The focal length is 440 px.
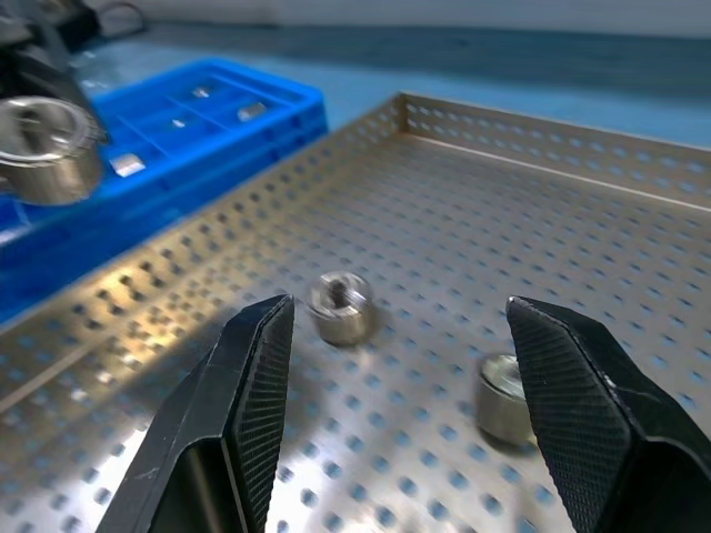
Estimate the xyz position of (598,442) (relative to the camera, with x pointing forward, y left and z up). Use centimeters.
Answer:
(6.7, -3.9, -2.7)

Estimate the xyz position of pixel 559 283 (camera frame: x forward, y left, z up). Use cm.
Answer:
(24.8, -12.2, -0.8)

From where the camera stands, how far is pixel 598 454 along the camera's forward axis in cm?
6.7

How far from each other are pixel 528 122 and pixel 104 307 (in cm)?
32.0

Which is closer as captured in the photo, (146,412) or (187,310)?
(146,412)

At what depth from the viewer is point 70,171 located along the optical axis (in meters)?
0.149

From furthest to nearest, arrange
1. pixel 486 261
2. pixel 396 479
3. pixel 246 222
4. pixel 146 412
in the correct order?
1. pixel 246 222
2. pixel 486 261
3. pixel 146 412
4. pixel 396 479

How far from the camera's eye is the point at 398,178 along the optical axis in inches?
14.09

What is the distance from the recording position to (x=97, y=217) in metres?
0.286

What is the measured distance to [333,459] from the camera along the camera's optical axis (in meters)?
0.196

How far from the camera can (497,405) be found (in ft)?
0.595

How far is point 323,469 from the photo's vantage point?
0.193m

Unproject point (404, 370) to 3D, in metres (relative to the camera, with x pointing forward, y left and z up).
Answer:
(0.224, -0.030, -0.052)

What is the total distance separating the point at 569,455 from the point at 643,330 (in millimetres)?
181

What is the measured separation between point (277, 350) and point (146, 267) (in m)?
0.227

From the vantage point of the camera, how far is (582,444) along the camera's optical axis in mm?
71

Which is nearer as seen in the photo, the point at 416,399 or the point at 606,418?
the point at 606,418

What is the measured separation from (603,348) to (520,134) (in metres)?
0.304

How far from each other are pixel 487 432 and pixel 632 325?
0.321 feet

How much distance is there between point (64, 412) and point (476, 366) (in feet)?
0.718

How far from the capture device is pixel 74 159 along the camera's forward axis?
0.149 m

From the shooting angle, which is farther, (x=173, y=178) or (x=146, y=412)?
(x=173, y=178)

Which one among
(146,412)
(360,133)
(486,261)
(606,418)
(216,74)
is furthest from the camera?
(216,74)
